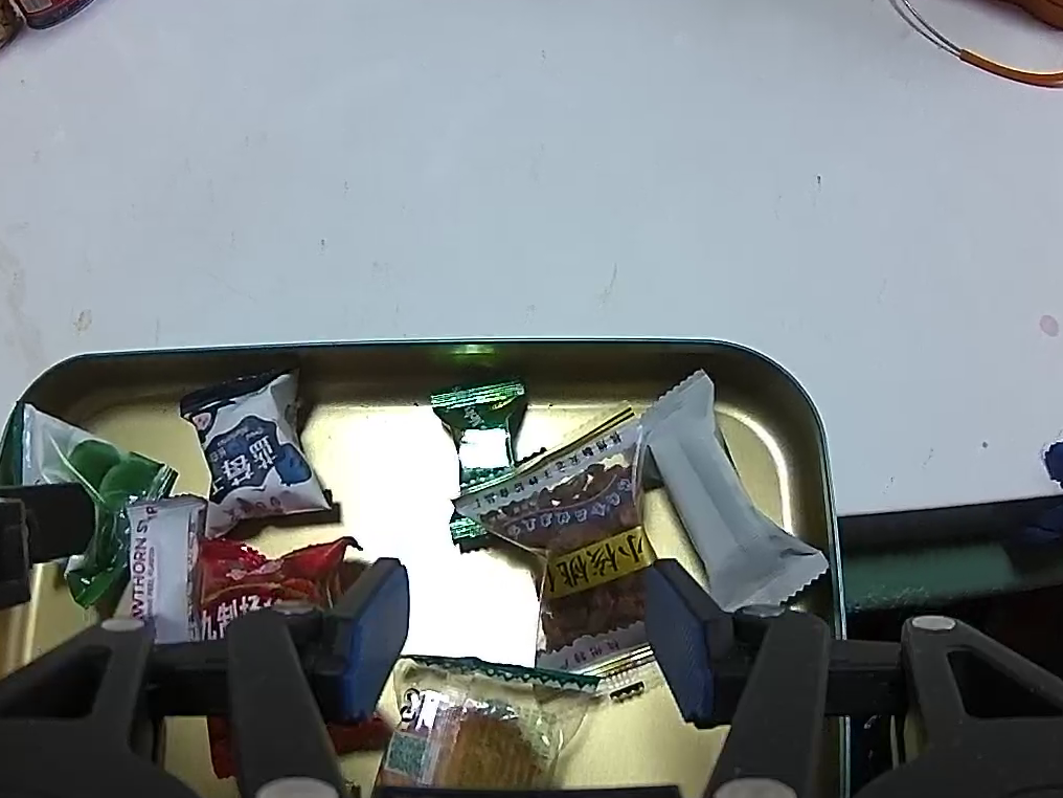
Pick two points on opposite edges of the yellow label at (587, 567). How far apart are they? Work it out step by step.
Real size: about 3.4 cm
Edges: (544, 582), (650, 546)
Size in pixels = sqrt((650 - 544)^2 + (582 - 546)^2) = 112 px
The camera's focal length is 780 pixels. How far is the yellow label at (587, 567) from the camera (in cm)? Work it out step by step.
Depth = focal length * real size / size in pixels = 780 * 3.4 / 112 = 23.7 cm
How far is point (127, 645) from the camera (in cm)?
7.5
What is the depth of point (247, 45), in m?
0.406
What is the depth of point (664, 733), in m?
0.231
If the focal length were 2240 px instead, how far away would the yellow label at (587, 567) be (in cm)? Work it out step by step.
Depth = focal length * real size / size in pixels = 2240 * 3.4 / 112 = 68.0 cm
